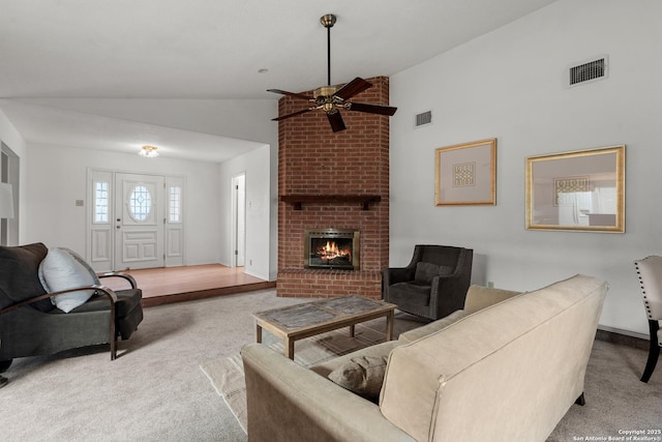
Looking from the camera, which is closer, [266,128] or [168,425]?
[168,425]

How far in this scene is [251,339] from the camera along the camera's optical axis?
3193 millimetres

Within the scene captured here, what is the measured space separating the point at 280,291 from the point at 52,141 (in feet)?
15.0

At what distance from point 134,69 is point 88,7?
3.56 feet

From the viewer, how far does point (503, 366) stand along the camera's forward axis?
1026 millimetres

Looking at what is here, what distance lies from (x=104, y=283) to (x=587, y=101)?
270 inches

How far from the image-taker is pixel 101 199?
6.38 meters

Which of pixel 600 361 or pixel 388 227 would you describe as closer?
pixel 600 361

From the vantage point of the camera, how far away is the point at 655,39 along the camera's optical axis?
9.09 feet

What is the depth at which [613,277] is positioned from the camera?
118 inches

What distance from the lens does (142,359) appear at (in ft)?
8.87

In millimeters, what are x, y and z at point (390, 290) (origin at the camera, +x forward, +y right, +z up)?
(3715, 662, -771)

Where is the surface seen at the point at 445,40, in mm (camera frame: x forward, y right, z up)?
(3924, 1344, 2116)

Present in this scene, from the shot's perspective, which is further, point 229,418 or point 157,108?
point 157,108

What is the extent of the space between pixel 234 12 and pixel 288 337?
8.53 feet

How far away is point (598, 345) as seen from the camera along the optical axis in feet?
9.92

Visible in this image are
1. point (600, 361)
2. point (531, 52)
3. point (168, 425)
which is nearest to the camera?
point (168, 425)

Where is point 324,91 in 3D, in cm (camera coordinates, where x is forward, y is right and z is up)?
(273, -5, 106)

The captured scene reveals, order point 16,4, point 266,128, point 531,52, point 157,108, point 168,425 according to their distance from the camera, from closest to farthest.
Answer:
point 168,425
point 16,4
point 531,52
point 157,108
point 266,128

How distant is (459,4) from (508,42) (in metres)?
0.89

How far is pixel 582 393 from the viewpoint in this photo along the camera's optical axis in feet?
6.73

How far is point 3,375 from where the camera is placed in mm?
2428

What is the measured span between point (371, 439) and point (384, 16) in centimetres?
343
